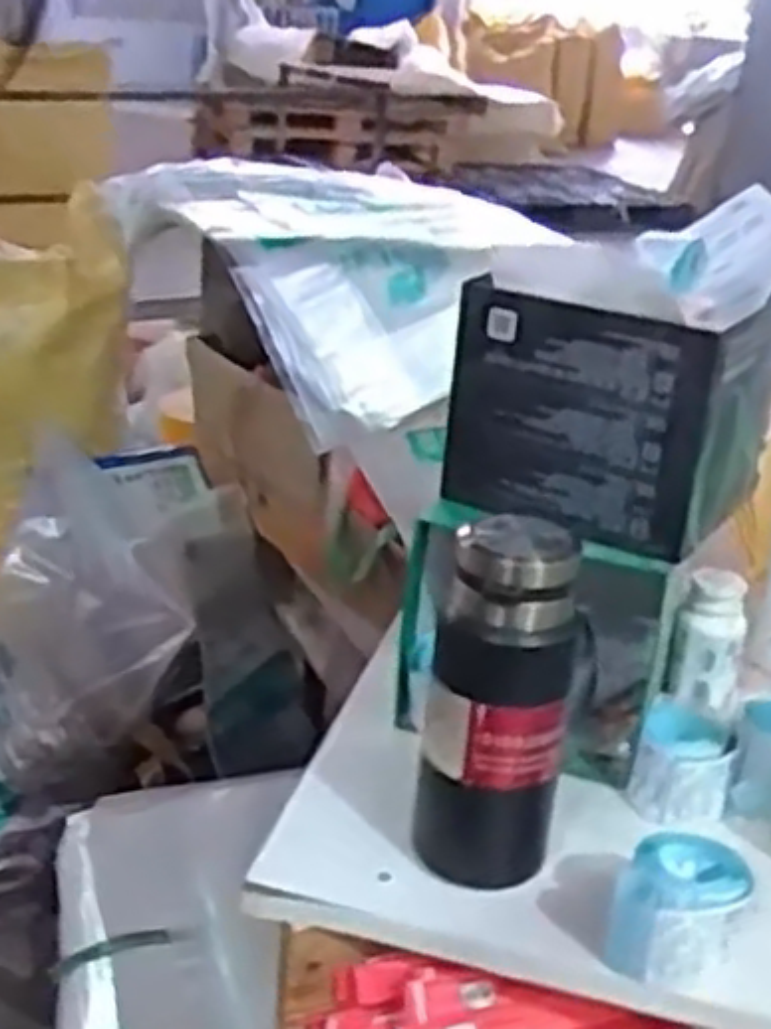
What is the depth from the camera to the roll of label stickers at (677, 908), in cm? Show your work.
Opposite edges: (704, 835), (645, 981)
True span across the view ≈ 8.7 cm
Span in the image = √((704 - 645)² + (981 - 835)²) = 157 px
Focal length ≈ 1300 px
Depth = focal length · true span / span in the image = 1300 · 8.7 / 157 = 72.0 cm
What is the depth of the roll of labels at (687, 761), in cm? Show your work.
Opposite edges: (695, 708), (666, 824)
True span across the view ≈ 7.9 cm
Span in the image = √((695 - 666)² + (824 - 708)²) = 120 px
Depth = focal length · true span / span in the image = 1300 · 7.9 / 120 = 85.6 cm
